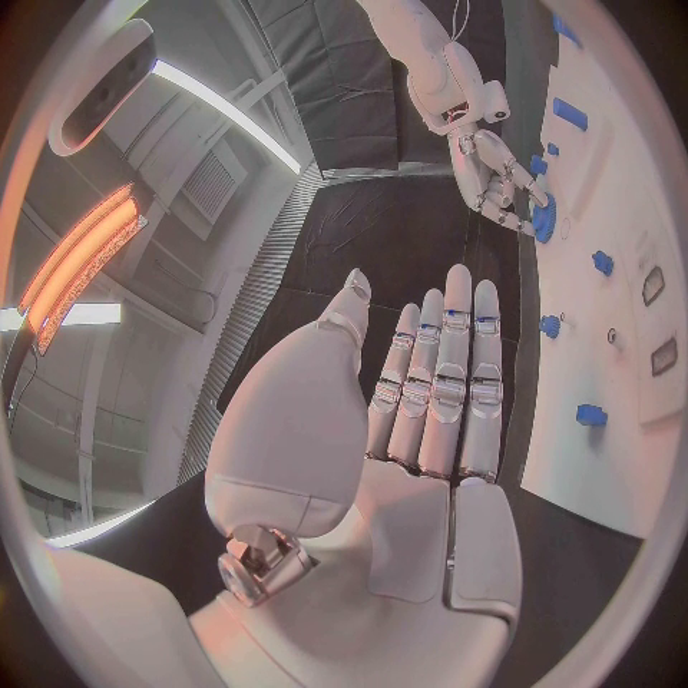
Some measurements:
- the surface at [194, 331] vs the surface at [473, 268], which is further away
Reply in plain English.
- Of the two, the surface at [194, 331] and the surface at [473, 268], the farther is the surface at [194, 331].
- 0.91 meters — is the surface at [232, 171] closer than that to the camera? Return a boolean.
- false
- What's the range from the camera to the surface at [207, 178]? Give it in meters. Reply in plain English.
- The surface at [207, 178] appears at a camera distance of 1.39 meters.
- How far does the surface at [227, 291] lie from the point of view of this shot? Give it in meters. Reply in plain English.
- The surface at [227, 291] appears at a camera distance of 1.45 meters.
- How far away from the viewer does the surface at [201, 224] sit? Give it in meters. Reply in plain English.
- The surface at [201, 224] is at a depth of 1.48 meters.
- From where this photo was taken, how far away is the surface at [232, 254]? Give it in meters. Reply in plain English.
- The surface at [232, 254] appears at a camera distance of 1.55 meters.
